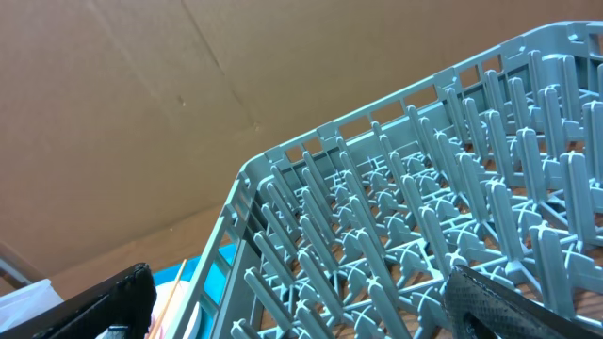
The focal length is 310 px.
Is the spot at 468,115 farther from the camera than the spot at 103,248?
No
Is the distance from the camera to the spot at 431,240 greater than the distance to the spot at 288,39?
No
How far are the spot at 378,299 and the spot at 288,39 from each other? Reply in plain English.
About 0.446 m, straight-line.
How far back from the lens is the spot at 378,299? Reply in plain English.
The spot at 378,299 sits about 0.226 m away.
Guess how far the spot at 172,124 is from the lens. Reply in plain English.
The spot at 172,124 sits about 0.609 m away.
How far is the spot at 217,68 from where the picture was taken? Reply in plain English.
Somewhere near 0.554 m.
